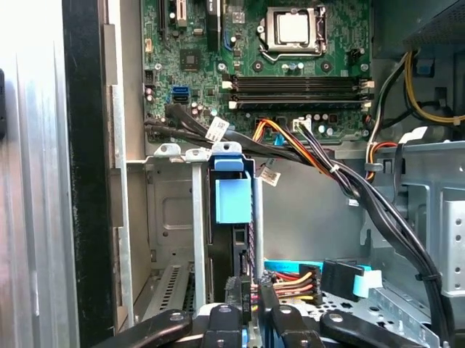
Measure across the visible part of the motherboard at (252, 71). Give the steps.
Real size: about 24.3 cm
Edges: (144, 71), (370, 71)
Size in the image = 370 - 144 = 226 px
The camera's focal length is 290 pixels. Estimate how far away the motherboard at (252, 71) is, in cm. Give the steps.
Distance = focal length * real size / size in the image = 290 * 24.3 / 226 = 31.2 cm
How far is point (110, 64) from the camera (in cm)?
15.0
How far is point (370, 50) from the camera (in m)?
0.324
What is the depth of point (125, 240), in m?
0.157
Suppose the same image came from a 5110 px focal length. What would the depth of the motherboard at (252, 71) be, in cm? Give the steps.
Distance = focal length * real size / size in the image = 5110 * 24.3 / 226 = 549.4 cm
